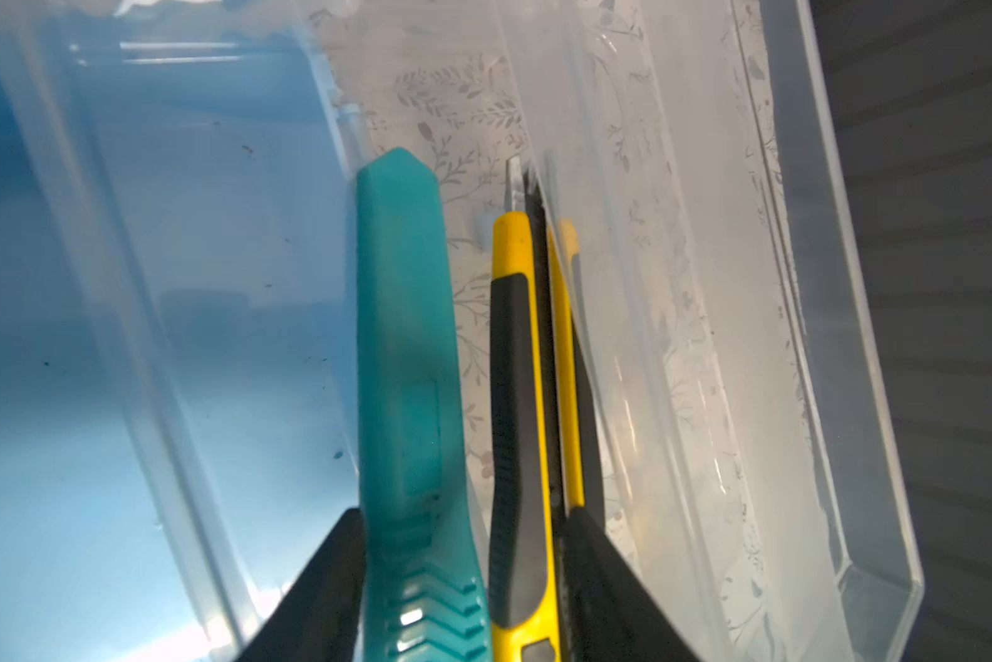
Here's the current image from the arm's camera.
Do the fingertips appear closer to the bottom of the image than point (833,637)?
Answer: No.
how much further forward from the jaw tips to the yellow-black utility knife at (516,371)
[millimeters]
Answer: Roughly 38 millimeters.
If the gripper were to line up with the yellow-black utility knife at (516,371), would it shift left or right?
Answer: Right.
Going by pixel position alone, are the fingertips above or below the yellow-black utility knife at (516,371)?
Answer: Below.
